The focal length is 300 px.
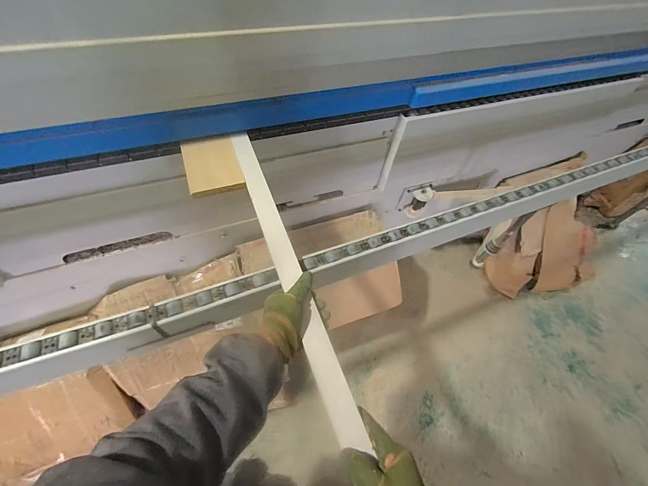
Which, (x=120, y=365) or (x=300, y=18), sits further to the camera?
(x=120, y=365)

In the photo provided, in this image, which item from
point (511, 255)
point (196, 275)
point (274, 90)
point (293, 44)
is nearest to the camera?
point (293, 44)

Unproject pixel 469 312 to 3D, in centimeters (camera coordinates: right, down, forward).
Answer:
(80.7, 38.3, 166.7)

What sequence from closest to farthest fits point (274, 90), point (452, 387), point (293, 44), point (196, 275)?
point (293, 44) → point (274, 90) → point (196, 275) → point (452, 387)

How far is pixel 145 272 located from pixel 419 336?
127.5cm

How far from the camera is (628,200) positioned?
6.651ft

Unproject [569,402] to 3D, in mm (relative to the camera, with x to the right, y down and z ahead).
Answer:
(1197, 779, 1471)

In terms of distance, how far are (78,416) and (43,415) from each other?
93mm

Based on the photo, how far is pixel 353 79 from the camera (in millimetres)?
844

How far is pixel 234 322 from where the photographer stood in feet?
3.610

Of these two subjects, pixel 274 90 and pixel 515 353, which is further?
pixel 515 353

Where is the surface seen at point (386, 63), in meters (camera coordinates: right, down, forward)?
(0.173, -0.501, 0.841)

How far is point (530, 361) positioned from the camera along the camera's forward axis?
1527mm

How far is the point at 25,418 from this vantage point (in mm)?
957

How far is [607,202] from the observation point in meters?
2.089

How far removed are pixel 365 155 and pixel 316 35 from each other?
1.370 ft

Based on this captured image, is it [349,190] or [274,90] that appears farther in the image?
[349,190]

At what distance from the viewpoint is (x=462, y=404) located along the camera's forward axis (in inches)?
56.03

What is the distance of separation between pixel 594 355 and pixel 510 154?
119.1 centimetres

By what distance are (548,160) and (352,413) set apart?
1.777 m

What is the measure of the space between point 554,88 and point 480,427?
56.92 inches

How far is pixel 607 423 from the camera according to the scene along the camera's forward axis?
1439 millimetres

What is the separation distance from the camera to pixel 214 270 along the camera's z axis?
3.734 ft
